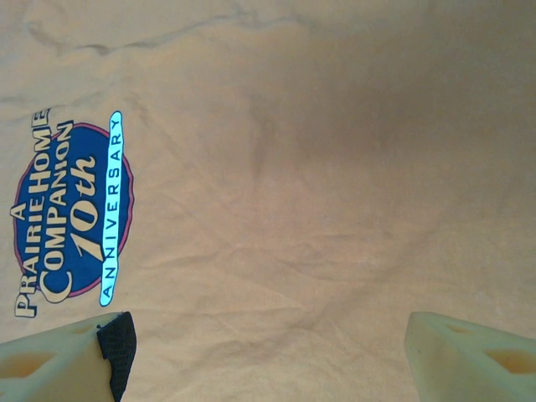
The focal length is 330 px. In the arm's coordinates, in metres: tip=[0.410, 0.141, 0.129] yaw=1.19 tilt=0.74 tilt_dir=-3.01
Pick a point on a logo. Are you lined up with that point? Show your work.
Logo: at (72, 218)
Where the gripper would land, going straight down: (348, 293)
Gap right in the picture ≈ -0.246 m
Gap up in the picture ≈ 0.059 m
Picture right, in the arm's axes = (cos(yaw), sin(yaw)) = (cos(1.19), sin(1.19)) = (0.372, 0.928)
Picture up, in the arm's axes = (-sin(yaw), cos(yaw)) = (-0.928, 0.372)
Move = gap right * picture right + gap up * picture up = -0.246 * (0.372, 0.928) + 0.059 * (-0.928, 0.372) = (-0.146, -0.206) m
Goal = tip + move = (0.410, 0.141) + (-0.146, -0.206) = (0.264, -0.065) m
Length of the move = sqrt((-0.146)^2 + (-0.206)^2) = 0.252 m
Lined up (within 0.02 m)? 0.252 >= 0.02, so no
